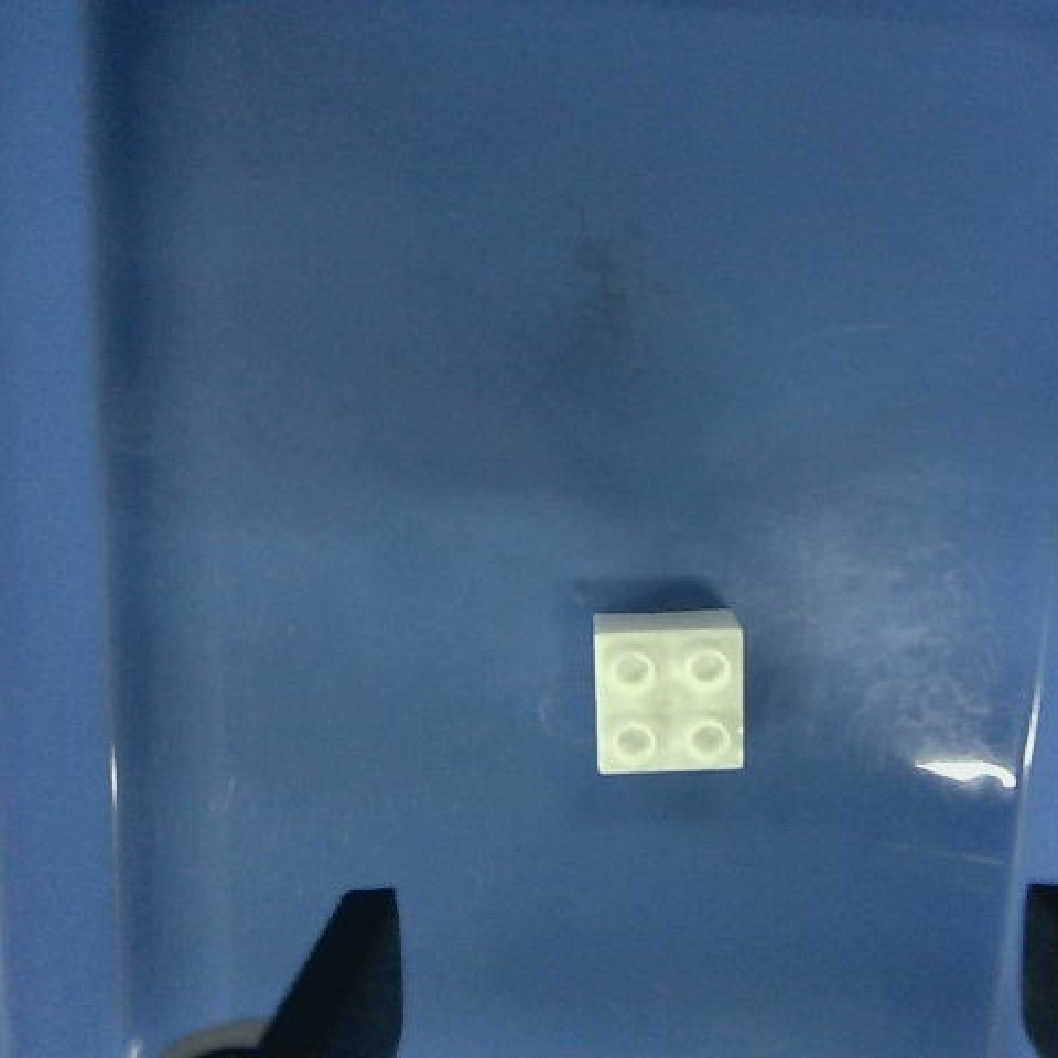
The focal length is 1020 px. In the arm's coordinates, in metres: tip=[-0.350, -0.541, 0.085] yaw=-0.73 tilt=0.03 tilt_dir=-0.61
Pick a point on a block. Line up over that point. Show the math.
Block: pixel (666, 666)
Where the gripper would land: (685, 755)
Error right in the image ≈ -0.004 m
Error up in the image ≈ 0.021 m
Image right, in the arm's axes = (cos(yaw), sin(yaw)) = (cos(-0.73), sin(-0.73)) = (0.745, -0.667)
Image up, in the arm's axes = (-sin(yaw), cos(yaw)) = (0.667, 0.745)
Move = error right * image right + error up * image up = -0.004 * (0.745, -0.667) + 0.021 * (0.667, 0.745) = (0.011, 0.018) m
Target = tip + move = (-0.350, -0.541) + (0.011, 0.018) = (-0.339, -0.523) m
Distance to move = sqrt(0.011^2 + 0.018^2) = 0.021 m
Lined up before the move (within 0.02 m)? 0.021 >= 0.02, so no
